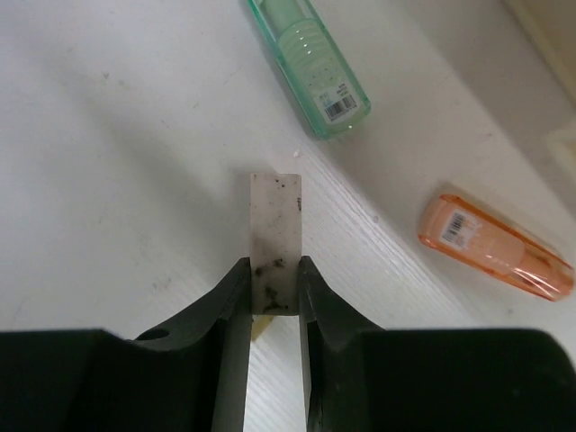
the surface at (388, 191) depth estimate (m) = 0.171
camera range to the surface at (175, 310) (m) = 0.170
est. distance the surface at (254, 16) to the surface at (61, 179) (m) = 0.112
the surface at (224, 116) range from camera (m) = 0.159
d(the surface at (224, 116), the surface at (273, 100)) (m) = 0.023
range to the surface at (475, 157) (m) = 0.172
